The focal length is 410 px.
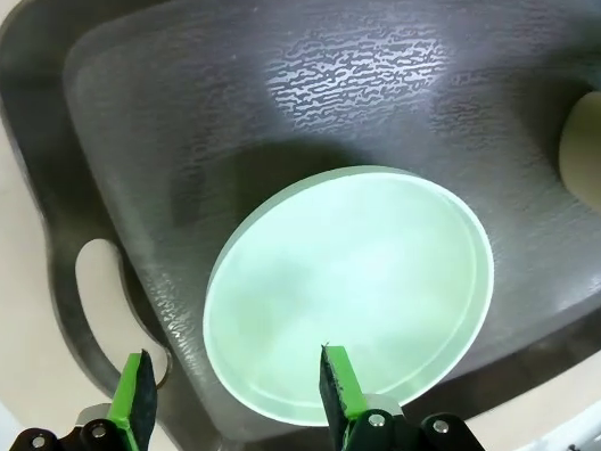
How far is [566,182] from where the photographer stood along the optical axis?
0.208 metres

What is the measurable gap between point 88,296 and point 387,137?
15.5 cm

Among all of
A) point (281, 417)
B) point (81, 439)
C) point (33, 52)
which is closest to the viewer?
point (81, 439)

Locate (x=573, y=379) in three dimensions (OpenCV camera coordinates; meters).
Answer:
(0.262, 0.139, 0.312)

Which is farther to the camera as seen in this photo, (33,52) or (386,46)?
(386,46)

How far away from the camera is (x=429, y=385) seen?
168 millimetres

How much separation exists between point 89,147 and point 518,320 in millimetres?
271

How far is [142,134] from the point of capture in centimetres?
15.8

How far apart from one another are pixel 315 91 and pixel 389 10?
4.8cm

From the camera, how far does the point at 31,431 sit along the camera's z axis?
8.5cm

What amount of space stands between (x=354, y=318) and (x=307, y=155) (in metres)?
0.072

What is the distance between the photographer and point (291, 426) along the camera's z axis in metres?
0.247

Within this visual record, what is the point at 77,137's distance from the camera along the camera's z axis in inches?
5.97

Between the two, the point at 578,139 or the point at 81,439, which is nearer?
the point at 81,439

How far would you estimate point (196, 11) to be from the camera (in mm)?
143

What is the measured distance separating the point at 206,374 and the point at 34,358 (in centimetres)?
10.3

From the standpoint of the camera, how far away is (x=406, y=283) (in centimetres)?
16.5

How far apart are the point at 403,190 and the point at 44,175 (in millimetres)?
136

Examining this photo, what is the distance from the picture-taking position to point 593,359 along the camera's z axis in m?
0.308

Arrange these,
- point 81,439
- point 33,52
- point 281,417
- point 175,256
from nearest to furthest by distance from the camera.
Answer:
point 81,439 < point 33,52 < point 281,417 < point 175,256

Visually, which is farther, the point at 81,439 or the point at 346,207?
the point at 346,207

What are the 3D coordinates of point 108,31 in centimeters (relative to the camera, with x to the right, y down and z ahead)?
(-7.3, -7.8, 13.8)

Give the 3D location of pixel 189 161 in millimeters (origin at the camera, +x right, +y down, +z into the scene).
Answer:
(-46, -27, 166)
